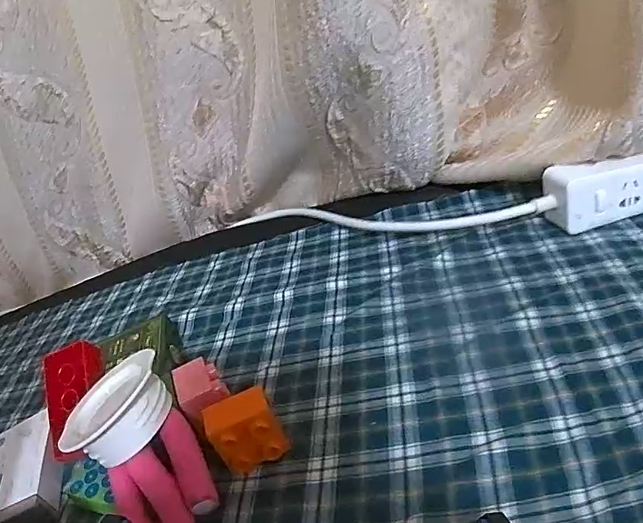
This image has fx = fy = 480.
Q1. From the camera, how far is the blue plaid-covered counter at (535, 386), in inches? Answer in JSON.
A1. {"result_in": 8.2}

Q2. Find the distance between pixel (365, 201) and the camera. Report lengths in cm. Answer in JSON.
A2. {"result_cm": 43.3}

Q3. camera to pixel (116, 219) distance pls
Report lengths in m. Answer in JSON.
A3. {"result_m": 0.465}

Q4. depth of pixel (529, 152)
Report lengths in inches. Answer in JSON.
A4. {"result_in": 13.6}

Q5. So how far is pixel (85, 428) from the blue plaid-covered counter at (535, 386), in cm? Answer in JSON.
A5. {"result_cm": 21.9}

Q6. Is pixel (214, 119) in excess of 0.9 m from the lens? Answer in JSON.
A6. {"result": false}

